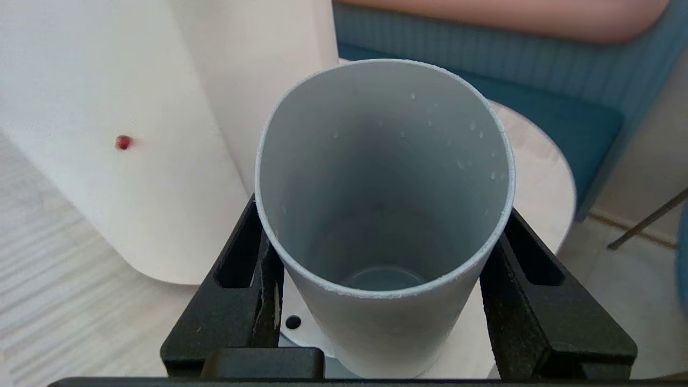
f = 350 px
| farther object (the cup seen at x=385, y=203 | the surface at x=367, y=49) | surface at x=367, y=49 |
| more distant of the surface at x=448, y=256 / the surface at x=481, y=24 | surface at x=481, y=24 |
| the surface at x=380, y=245 depth from viewpoint (centimeters) | 16.9 |
| distance from camera to the surface at x=444, y=229 (centimeters) | 13.6 |
